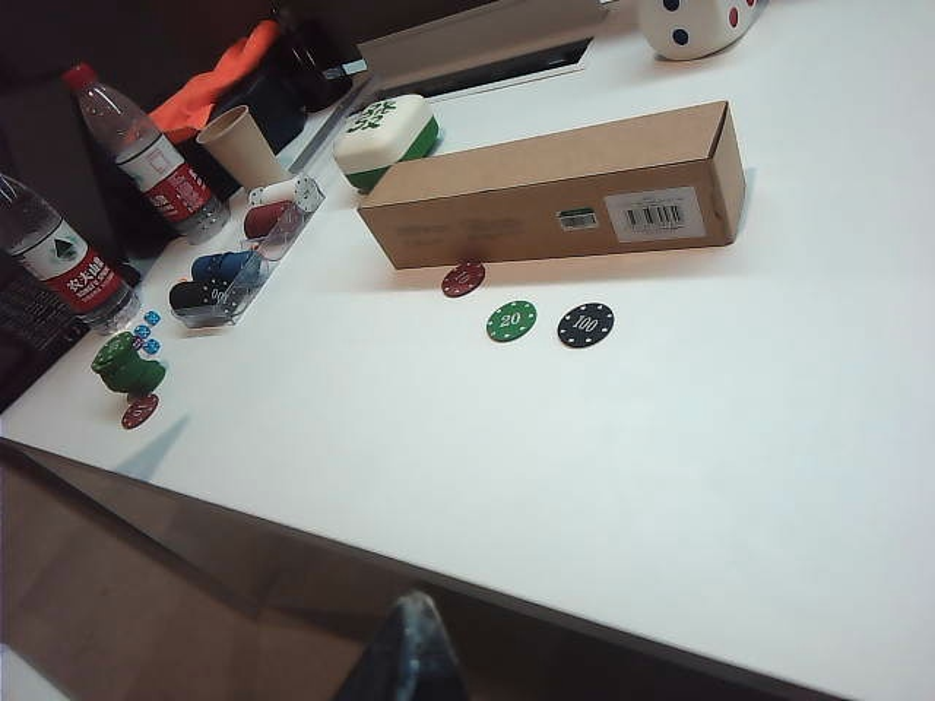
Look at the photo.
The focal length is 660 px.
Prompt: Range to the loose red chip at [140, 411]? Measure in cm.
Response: 62.1 cm

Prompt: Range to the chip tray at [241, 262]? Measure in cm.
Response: 66.9 cm

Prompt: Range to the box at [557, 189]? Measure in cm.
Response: 45.5 cm

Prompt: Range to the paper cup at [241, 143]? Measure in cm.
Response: 81.3 cm

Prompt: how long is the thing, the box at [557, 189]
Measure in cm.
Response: 29.5 cm

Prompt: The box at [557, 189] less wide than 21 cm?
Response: Yes

